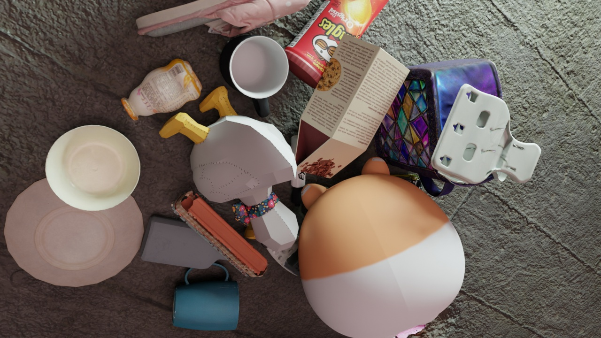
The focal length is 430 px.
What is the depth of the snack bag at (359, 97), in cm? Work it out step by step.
Opposite edges: (379, 47), (310, 174)
Physical size ≈ 21.8 cm
Apparent size = √((379 − 310)² + (174 − 47)²) = 145 px
Distance = focal length × physical size ÷ apparent size = 430 × 21.8 ÷ 145 = 64.6 cm
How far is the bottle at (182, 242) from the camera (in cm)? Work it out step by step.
Opposite edges: (141, 245), (224, 258)
Physical size ≈ 13.9 cm
Apparent size = √((224 − 141)² + (258 − 245)²) = 84 px
Distance = focal length × physical size ÷ apparent size = 430 × 13.9 ÷ 84 = 71.2 cm
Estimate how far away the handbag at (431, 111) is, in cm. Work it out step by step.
Opposite edges: (491, 61), (424, 189)
Physical size ≈ 24.0 cm
Apparent size = √((491 − 424)² + (189 − 61)²) = 144 px
Distance = focal length × physical size ÷ apparent size = 430 × 24.0 ÷ 144 = 71.7 cm
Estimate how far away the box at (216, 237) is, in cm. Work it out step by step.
Opposite edges: (179, 197), (262, 275)
Physical size ≈ 18.0 cm
Apparent size = √((262 − 179)² + (275 − 197)²) = 114 px
Distance = focal length × physical size ÷ apparent size = 430 × 18.0 ÷ 114 = 67.9 cm
